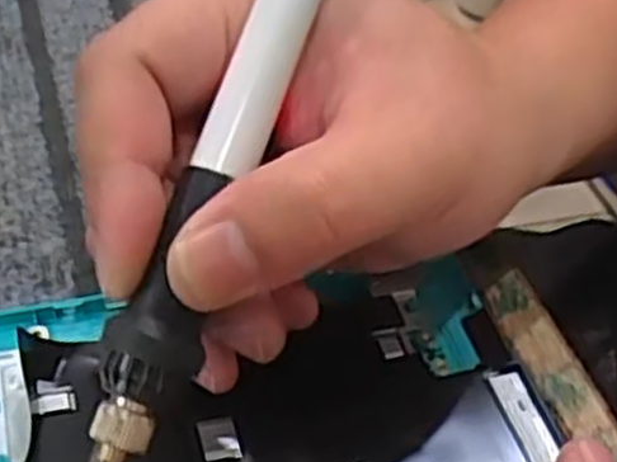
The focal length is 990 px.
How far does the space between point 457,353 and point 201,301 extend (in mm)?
103

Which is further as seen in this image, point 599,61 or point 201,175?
point 599,61

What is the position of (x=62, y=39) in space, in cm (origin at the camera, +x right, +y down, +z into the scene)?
(-9.5, -7.4, 37.7)

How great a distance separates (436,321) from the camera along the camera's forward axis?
0.948ft

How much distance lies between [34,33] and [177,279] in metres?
0.216

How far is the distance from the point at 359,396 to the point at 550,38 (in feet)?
0.369

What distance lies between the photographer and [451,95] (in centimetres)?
22.8

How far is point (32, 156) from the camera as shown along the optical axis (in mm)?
326

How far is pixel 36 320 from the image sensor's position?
26.9 centimetres

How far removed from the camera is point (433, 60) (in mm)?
234

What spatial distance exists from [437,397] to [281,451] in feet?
0.147

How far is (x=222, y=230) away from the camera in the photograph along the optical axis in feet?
0.650

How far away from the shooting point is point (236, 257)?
0.654ft

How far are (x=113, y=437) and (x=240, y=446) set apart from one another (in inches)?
2.10

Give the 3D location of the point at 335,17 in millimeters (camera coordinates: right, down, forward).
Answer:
(6, -48, 226)

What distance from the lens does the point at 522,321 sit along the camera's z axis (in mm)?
299

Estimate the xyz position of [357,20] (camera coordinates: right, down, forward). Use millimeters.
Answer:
(11, -47, 228)

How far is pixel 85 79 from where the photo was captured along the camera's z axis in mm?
209

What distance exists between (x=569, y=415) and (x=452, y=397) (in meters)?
0.036

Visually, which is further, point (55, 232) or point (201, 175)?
point (55, 232)
